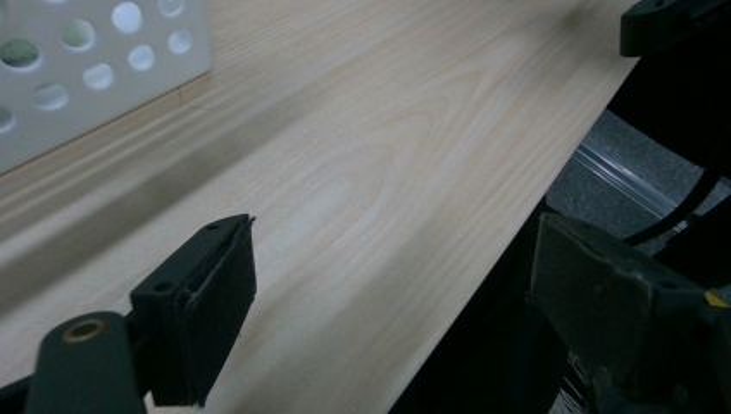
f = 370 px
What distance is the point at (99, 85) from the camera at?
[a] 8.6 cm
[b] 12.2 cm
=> [b]
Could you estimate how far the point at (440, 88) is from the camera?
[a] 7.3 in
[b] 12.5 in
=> [a]
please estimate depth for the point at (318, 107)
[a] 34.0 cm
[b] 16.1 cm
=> [b]
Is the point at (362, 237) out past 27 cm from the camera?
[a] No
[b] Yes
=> [a]
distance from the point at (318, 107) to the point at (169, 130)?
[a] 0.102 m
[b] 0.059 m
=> [b]
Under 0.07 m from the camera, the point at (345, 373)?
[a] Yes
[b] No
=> [b]
